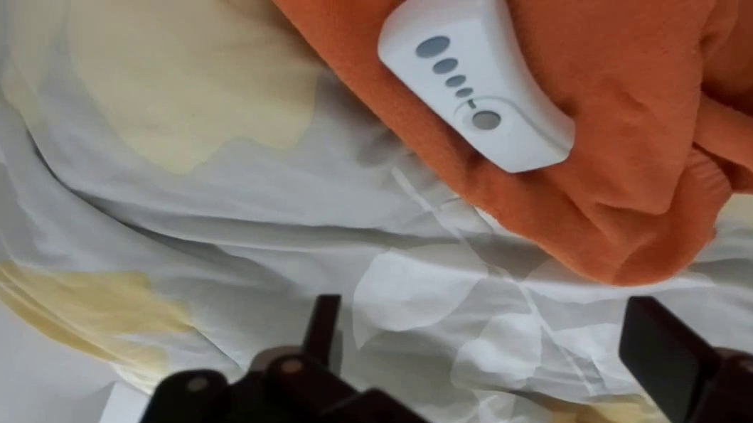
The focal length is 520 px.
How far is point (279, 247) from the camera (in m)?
0.397
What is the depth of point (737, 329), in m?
0.529
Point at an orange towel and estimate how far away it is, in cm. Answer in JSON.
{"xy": [621, 143], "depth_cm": 30.6}
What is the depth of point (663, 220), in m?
0.363
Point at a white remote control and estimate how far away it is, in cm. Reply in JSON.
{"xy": [493, 100], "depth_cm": 25.4}
